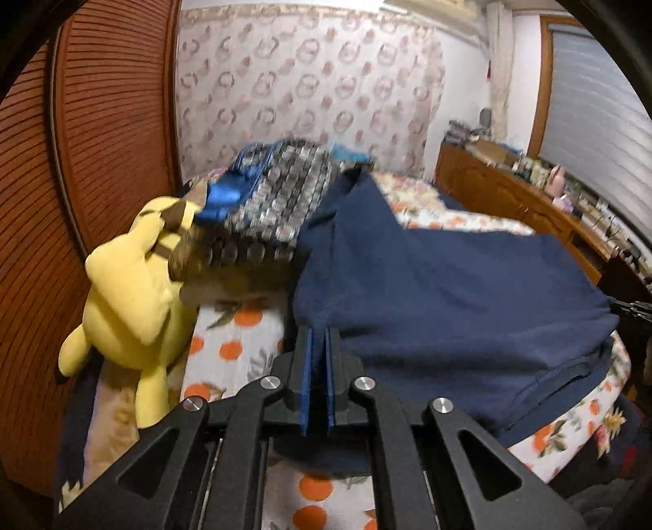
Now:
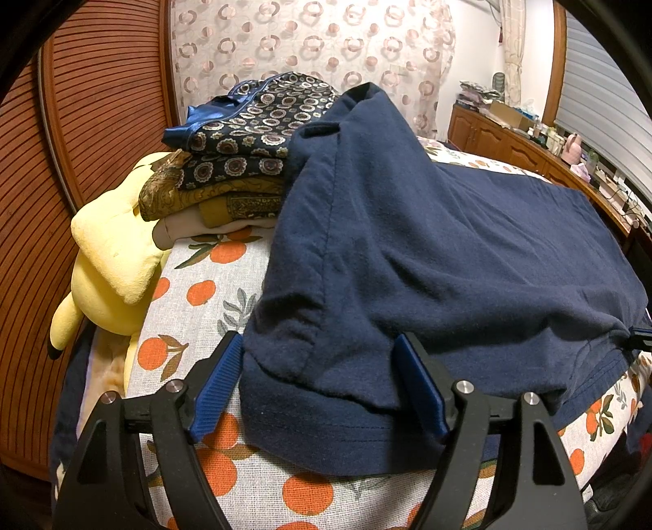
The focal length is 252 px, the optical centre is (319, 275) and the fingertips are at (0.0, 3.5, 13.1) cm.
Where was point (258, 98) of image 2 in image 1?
[265, 174]
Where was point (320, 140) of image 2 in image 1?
[319, 229]
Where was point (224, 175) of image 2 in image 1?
[246, 260]
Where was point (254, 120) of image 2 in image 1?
[266, 202]
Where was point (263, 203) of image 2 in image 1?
[276, 281]
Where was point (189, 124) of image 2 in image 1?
[213, 207]
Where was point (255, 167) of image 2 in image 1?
[272, 255]
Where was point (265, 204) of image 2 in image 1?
[277, 282]
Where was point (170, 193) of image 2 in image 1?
[199, 266]
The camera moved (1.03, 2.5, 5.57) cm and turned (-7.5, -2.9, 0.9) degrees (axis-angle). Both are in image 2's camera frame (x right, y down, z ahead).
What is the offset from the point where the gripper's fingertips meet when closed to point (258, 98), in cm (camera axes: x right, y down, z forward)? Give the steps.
Match in image 1: (265, 174)
Lens distortion: too large to triangulate
Depth by eye ≈ 20.4 cm
Right of the camera ≈ -6.2 cm
Down from the camera ≈ -17.9 cm
Offset = (right, down, depth) − fingertips = (-6.2, -17.9, 20.4) − (0.0, 3.5, 13.1) = (-6.2, -21.4, 7.3) cm
Between the fingers? no
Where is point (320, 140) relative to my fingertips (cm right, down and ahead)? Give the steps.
Match in image 1: (319, 229)
Lens distortion: too large to triangulate
Depth by eye ≈ 14.5 cm
Right of the camera ≈ 0.0 cm
Down from the camera ≈ -8.6 cm
Offset = (right, down, depth) − fingertips = (0.0, -8.6, 14.5) − (0.0, 3.5, 13.1) = (0.0, -12.1, 1.4) cm
Between the fingers? no
